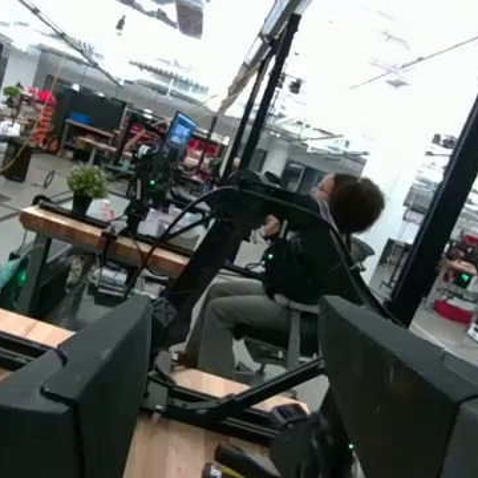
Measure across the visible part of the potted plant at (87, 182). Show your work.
True size ≈ 19.9 cm
Edges: (87, 166), (87, 210)
Size in pixels = 210 - 166 = 44 px
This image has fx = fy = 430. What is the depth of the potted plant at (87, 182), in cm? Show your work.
Distance from the camera = focal length · true size / size in pixels = 430 · 19.9 / 44 = 194.5 cm
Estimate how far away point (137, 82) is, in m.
5.018
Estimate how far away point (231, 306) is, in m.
1.881
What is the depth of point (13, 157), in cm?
508.3
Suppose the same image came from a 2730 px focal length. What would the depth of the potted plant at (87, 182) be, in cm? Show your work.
Distance from the camera = focal length · true size / size in pixels = 2730 · 19.9 / 44 = 1234.7 cm
